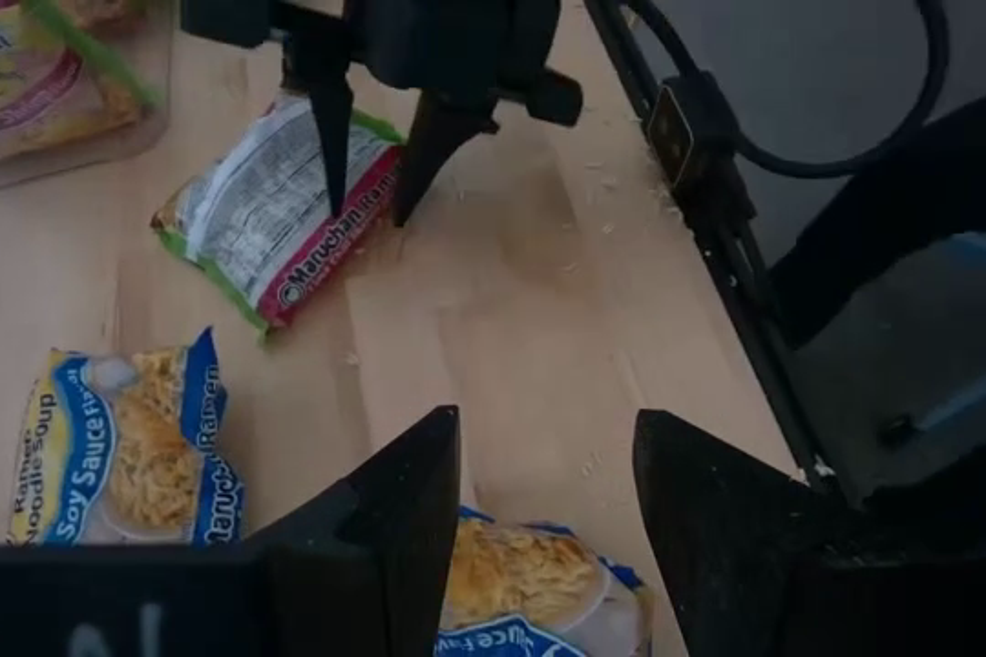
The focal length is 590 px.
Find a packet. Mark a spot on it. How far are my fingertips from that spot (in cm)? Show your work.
Where the fingertips would meet: pixel (555, 437), depth ~ 11.0 cm
Packet: pixel (125, 480), depth ~ 26.1 cm
Ahead = object depth - fingertip depth = 26.1 - 11.0 = 15.1 cm
Right of the fingertips ~ -17.7 cm
Down from the fingertips ~ 4.6 cm
Total distance = sqrt(ahead**2 + right**2 + down**2) = sqrt(15.1**2 + (-17.7)**2 + 4.6**2) = 23.7 cm
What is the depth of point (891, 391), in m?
1.05
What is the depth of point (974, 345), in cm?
106.9
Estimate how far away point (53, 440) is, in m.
0.27
